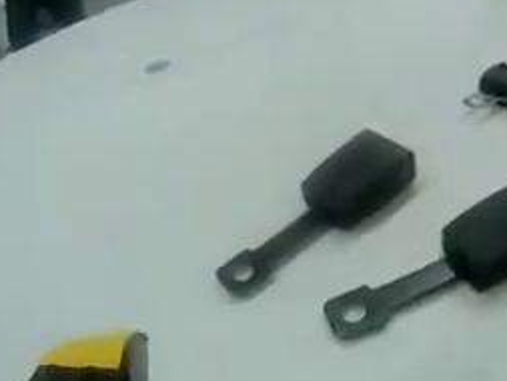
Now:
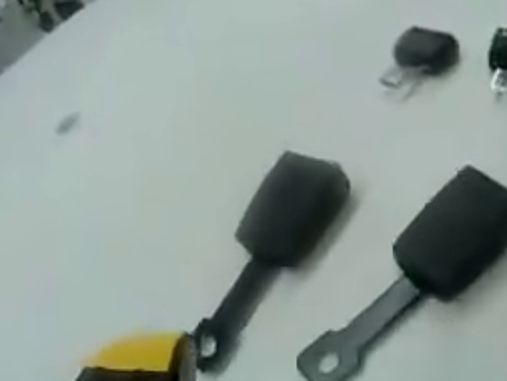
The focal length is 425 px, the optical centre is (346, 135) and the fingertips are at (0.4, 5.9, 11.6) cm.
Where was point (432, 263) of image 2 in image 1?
[476, 249]
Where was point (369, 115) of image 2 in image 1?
[445, 125]
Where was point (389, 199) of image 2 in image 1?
[446, 195]
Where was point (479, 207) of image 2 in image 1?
out of view
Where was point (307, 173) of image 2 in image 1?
[381, 152]
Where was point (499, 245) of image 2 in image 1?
out of view
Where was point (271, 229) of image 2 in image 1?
[334, 190]
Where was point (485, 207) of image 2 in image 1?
out of view
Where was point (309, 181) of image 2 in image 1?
[380, 159]
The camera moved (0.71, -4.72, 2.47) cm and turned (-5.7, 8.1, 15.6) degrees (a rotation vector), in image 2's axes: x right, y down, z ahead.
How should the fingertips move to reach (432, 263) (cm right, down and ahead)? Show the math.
Same point in image 1: (476, 249)
Lens distortion: noticeable, but triangulation still works here
Corrected for the turn = (476, 249) rotated by (5.7, -8.1, -15.6) degrees = (430, 173)
Parallax in y = 173 - 263 = -90 px
Pixels from centre = 173 - 135 = 38 px
Depth = (focal length × move down - pixels from centre × move ahead) / parallax = (425 × (-4.72) - 38 × 2.47) / (-90) = (-2006 - 93.86) / (-90) = -2099.86 / (-90) = 23.3 cm
Right of the camera ≈ 4.9 cm
Down from the camera ≈ 7.4 cm
Offset = (right, down, depth) - fingertips = (4.9, 7.4, 23.3) - (0.4, 5.9, 11.6) = (4.5, 1.5, 11.7) cm
Between the fingers? no
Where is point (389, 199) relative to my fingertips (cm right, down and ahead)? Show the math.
Same point in image 1: (446, 195)
Lens distortion: small
Corrected for the turn = (446, 195) rotated by (5.7, -8.1, -15.6) degrees = (391, 132)
Parallax in y = 132 - 199 = -67 px
Pixels from centre = 132 - 135 = -3 px
Depth = (focal length × move down - pixels from centre × move ahead) / parallax = (425 × (-4.72) - (-3) × 2.47) / (-67) = (-2006 - (-7.41)) / (-67) = -1998.59 / (-67) = 29.8 cm
Right of the camera = (x - centre x) × depth / focal length = (389 - 346) × 29.8 / 425 = 3.0 cm
Down from the camera = (y - centre y) × depth / focal length = (199 - 135) × 29.8 / 425 = 4.5 cm
Offset = (right, down, depth) - fingertips = (3.0, 4.5, 29.8) - (0.4, 5.9, 11.6) = (2.6, -1.4, 18.2) cm
Between the fingers? no
